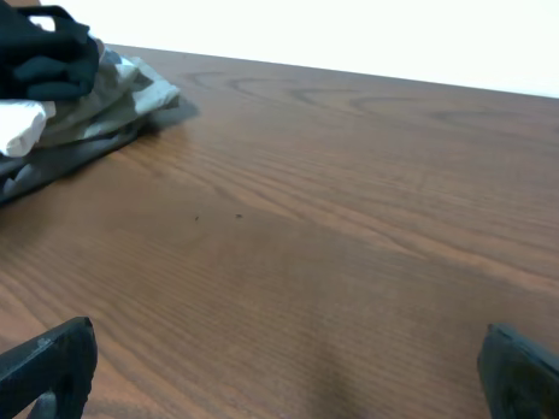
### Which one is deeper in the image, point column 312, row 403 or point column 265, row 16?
point column 265, row 16

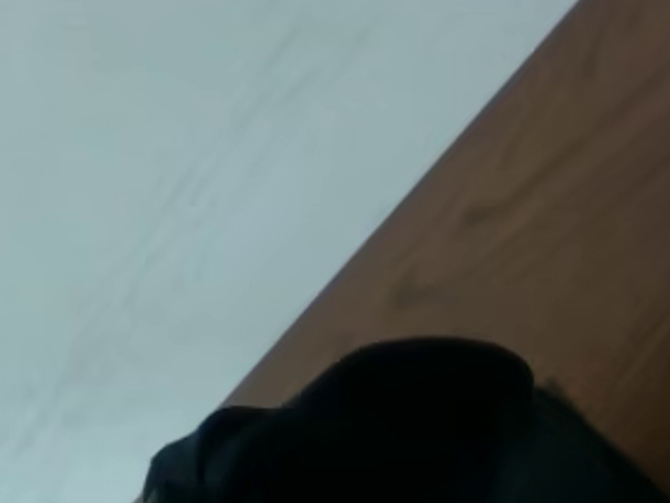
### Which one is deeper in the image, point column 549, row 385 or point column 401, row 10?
point column 401, row 10

